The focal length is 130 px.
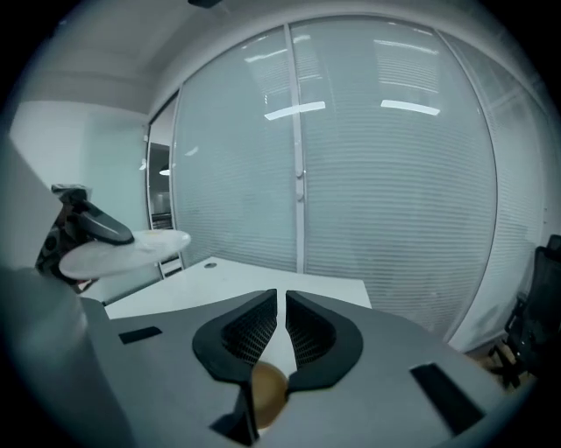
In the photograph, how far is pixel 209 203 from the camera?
0.810 m

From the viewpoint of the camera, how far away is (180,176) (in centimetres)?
89.7

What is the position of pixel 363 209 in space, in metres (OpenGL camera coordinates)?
(0.346, 0.055, -0.495)

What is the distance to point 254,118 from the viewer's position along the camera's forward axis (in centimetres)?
60.2

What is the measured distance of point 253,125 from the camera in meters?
0.612

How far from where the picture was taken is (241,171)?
0.682 metres

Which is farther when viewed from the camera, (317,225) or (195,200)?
(195,200)

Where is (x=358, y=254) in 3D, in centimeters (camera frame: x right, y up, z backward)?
(34.7, -13.8, -52.4)

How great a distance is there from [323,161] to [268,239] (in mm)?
459

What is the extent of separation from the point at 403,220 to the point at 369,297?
397mm

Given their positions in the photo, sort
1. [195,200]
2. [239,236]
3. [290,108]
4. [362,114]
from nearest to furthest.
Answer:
[362,114]
[290,108]
[239,236]
[195,200]

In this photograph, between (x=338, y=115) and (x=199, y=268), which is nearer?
(x=338, y=115)

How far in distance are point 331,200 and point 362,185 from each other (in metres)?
0.145

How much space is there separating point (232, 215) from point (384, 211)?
76.5 centimetres

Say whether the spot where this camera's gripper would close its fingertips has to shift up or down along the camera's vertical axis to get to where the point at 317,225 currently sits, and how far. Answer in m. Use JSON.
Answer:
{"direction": "up", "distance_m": 0.042}

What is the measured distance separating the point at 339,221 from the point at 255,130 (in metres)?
0.625

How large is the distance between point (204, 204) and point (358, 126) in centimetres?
97.4

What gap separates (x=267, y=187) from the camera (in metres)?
0.644

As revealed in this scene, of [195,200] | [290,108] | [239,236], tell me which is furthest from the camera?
[195,200]

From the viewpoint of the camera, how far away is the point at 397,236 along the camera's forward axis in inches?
17.68

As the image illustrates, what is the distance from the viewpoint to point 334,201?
537 mm

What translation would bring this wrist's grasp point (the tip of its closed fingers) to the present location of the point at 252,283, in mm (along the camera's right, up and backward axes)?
(-101, -187, -386)

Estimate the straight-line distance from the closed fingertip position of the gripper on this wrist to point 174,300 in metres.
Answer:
0.494

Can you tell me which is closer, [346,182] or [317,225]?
[346,182]

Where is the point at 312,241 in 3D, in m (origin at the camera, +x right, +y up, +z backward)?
(0.150, -0.084, -0.597)

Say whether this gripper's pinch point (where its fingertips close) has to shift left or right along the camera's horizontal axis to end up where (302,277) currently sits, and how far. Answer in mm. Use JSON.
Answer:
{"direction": "right", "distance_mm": 101}

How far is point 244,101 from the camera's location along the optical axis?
1.978ft
